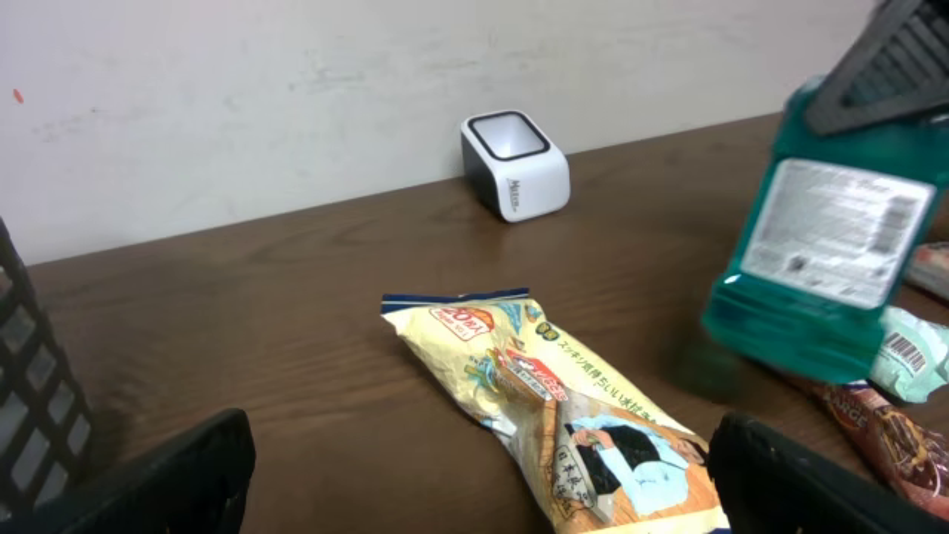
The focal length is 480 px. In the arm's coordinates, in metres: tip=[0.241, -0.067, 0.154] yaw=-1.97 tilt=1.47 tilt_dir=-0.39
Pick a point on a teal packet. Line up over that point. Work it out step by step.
Teal packet: at (911, 373)
Spot straight below the gripper: below the image
Gap right in the image ≈ 0.253 m
Gap up in the image ≈ 0.148 m
Image right, in the arm's axes = (cos(yaw), sin(yaw)) = (cos(-1.97), sin(-1.97)) = (-0.389, -0.921)
Image up, in the arm's axes = (-sin(yaw), cos(yaw)) = (0.921, -0.389)
Move = gap right * image right + gap up * image up = 0.253 * (-0.389, -0.921) + 0.148 * (0.921, -0.389) = (0.038, -0.291) m
New position = tip + move = (0.241, -0.067) + (0.038, -0.291) = (0.279, -0.358) m
Distance to move = sqrt(0.038^2 + (-0.291)^2) = 0.293 m
Lined up before moving (within 0.02 m)? 0.293 >= 0.02, so no
